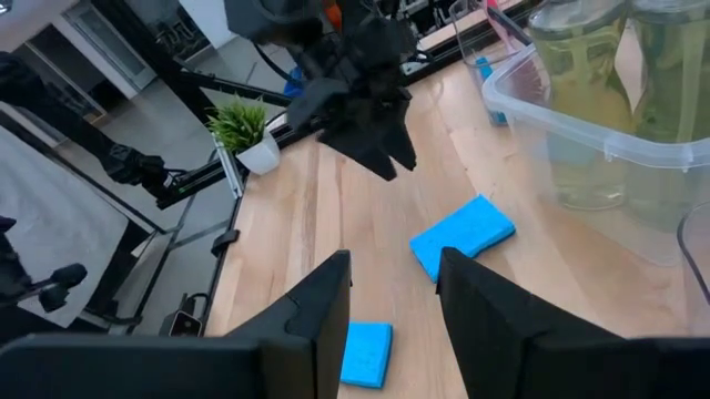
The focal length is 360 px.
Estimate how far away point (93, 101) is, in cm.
494.9
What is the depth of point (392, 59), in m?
0.329
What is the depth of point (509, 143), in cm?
47.5
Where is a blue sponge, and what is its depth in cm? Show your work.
Position in the image: (477, 227)
Endpoints: (420, 263), (499, 212)
Size in the image = √((499 - 420)² + (263 - 212)²) = 94 px
Physical size ≈ 10.3 cm
Distance = focal length · physical size / size in the image = 360 · 10.3 / 94 = 39.4 cm
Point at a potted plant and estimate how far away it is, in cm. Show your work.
Position in the image: (237, 123)
Endpoints: (223, 107), (279, 162)
Size in the image = √((279 - 223)² + (162 - 107)²) = 78 px
Physical size ≈ 14.9 cm
Distance = focal length · physical size / size in the image = 360 · 14.9 / 78 = 68.8 cm
